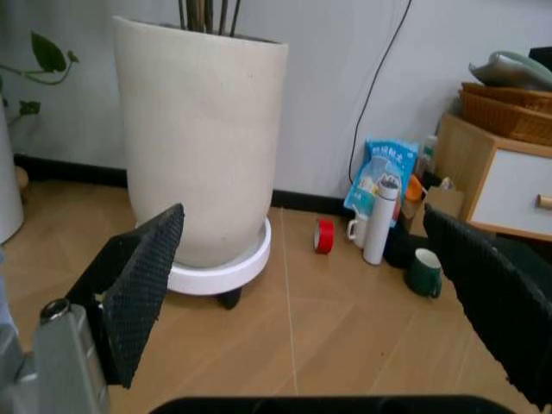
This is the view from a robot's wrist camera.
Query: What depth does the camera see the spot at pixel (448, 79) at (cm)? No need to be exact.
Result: about 108 centimetres
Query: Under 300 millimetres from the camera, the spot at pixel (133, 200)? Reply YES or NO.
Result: NO
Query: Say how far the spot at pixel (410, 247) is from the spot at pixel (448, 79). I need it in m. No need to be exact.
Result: about 0.54 metres
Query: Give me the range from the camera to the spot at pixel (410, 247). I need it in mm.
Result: about 953 millimetres
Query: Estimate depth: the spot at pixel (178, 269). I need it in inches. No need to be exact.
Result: about 27 inches
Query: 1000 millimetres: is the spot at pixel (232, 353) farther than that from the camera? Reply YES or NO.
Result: NO
